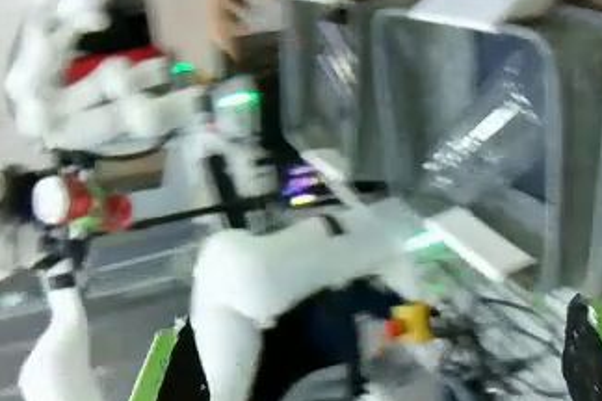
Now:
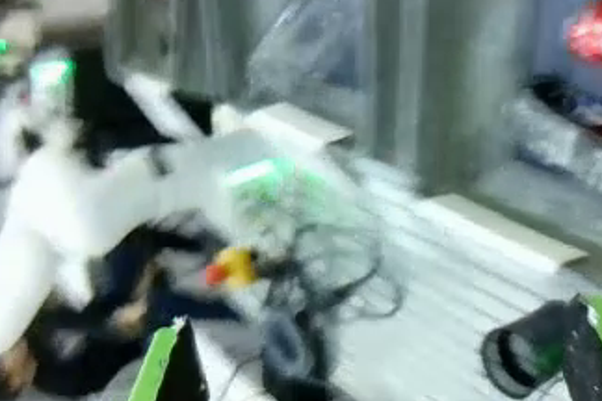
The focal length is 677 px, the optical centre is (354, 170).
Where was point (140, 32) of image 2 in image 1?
[316, 93]
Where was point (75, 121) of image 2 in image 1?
[260, 151]
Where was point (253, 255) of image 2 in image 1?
[430, 312]
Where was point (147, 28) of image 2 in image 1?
[324, 89]
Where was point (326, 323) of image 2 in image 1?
[498, 392]
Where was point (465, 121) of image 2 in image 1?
out of view
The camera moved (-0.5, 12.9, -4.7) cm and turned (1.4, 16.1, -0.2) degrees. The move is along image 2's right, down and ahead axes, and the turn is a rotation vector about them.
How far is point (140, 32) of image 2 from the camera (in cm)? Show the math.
In image 1: (316, 93)
Lens distortion: too large to triangulate
Depth by eye: about 102.1 cm
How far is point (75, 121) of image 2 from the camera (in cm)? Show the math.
In image 1: (260, 151)
Lens distortion: too large to triangulate
Depth by eye: about 199.8 cm
